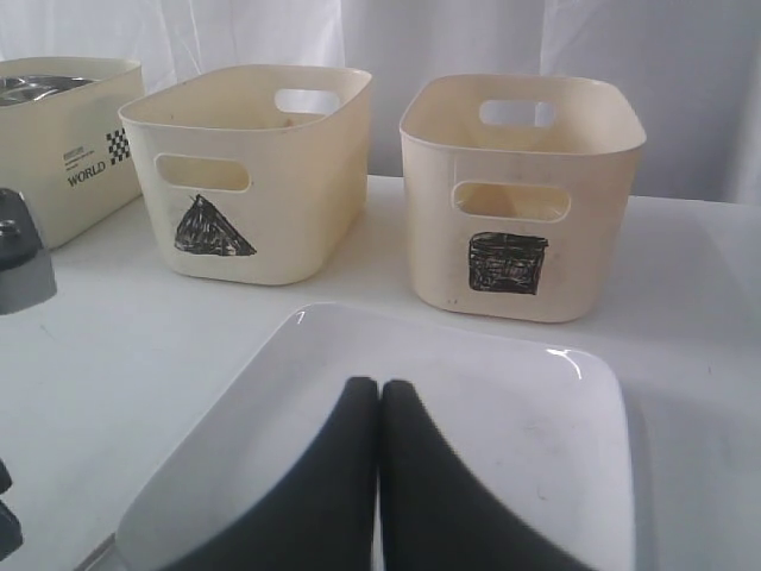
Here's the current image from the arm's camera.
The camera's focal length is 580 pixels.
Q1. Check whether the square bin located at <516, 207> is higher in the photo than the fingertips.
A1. Yes.

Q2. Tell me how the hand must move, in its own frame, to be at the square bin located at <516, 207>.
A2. Right by 11.3 centimeters, then down by 4.9 centimeters, then forward by 34.9 centimeters.

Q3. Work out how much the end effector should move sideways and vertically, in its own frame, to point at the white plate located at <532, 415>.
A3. Right by 9.7 centimeters, then down by 14.3 centimeters.

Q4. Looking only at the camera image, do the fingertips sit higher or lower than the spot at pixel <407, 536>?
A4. Higher.

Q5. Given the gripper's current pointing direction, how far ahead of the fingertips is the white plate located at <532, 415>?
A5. Approximately 20.6 centimeters.

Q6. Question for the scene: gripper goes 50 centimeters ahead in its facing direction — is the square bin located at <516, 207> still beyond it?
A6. No.

